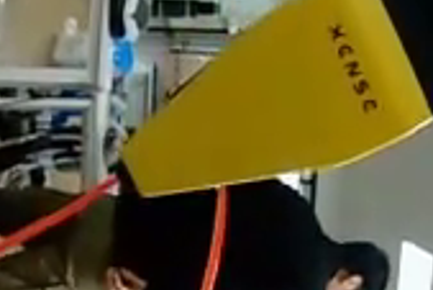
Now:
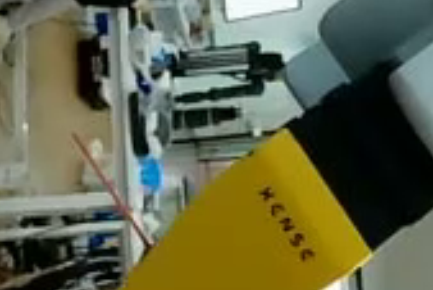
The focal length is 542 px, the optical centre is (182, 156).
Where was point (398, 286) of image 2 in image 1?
[353, 203]
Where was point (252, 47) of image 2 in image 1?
out of view
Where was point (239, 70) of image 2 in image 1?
out of view
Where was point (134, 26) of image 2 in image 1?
out of view
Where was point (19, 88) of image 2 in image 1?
out of view
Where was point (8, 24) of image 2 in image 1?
out of view
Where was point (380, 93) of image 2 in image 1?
out of view
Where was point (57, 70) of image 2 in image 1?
out of view
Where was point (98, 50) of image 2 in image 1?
out of view
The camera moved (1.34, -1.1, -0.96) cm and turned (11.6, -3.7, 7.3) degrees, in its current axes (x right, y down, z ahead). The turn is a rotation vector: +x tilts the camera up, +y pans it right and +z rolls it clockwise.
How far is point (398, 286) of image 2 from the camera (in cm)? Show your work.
Same point in image 1: (353, 203)
Lens distortion: too large to triangulate
Depth ~ 479.8 cm
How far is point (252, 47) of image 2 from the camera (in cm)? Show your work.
Same point in image 1: out of view, so can't triangulate
Depth ~ 399.9 cm
